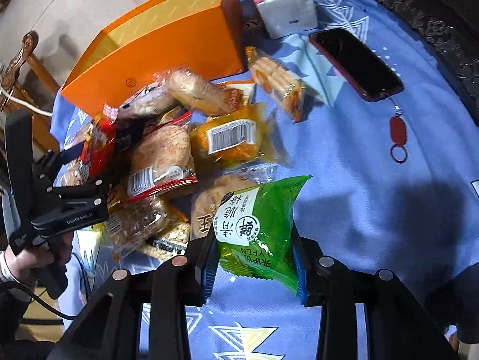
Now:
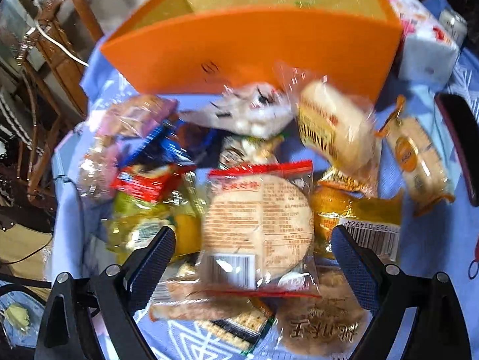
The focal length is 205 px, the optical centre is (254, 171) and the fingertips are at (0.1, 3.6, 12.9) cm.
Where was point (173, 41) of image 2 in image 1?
[103, 72]
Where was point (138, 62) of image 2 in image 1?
[87, 96]
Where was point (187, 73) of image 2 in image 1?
[119, 91]
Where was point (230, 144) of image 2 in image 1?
[148, 123]
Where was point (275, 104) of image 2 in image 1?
[154, 90]
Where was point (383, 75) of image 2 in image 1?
[232, 43]
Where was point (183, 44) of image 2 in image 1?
[109, 72]
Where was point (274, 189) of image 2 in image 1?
[166, 131]
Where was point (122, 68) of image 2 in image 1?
[78, 104]
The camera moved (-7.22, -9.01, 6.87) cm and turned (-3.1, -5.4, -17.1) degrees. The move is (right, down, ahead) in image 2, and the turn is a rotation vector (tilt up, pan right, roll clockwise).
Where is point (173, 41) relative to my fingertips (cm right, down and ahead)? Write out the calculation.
In image 1: (103, 72)
Lens distortion: too large to triangulate
Estimated depth ≈ 16.1 cm
Right of the camera ≈ -8.0 cm
Down from the camera ≈ -12.9 cm
From the fingertips = (right, down, depth) − fingertips = (-8.0, -12.9, 16.1) − (0.1, 3.6, 12.9) = (-8.1, -16.5, 3.2) cm
Would the fingertips close on that exact spot? no
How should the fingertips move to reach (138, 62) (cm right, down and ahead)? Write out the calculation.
In image 1: (87, 96)
Lens distortion: too large to triangulate
Estimated depth ≈ 19.9 cm
Right of the camera ≈ -14.4 cm
Down from the camera ≈ -13.5 cm
From the fingertips = (right, down, depth) − fingertips = (-14.4, -13.5, 19.9) − (0.1, 3.6, 12.9) = (-14.5, -17.1, 7.0) cm
Would the fingertips close on that exact spot? no
